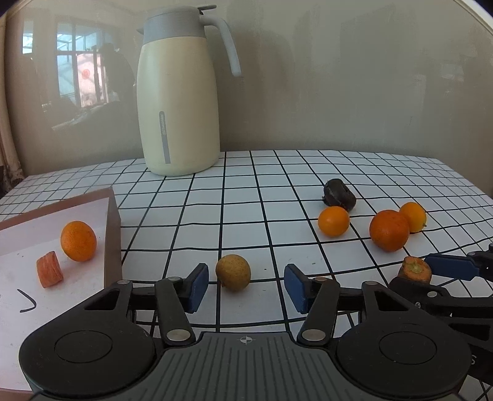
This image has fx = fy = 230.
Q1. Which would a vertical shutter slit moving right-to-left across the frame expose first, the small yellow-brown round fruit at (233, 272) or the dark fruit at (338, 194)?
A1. the dark fruit

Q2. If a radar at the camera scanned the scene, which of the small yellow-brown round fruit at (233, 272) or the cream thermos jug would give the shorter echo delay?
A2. the small yellow-brown round fruit

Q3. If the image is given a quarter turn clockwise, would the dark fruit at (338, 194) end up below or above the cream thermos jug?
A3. below

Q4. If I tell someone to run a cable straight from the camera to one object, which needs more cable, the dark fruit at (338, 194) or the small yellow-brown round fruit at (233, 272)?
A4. the dark fruit

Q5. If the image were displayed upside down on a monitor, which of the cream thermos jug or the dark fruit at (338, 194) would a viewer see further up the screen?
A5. the dark fruit

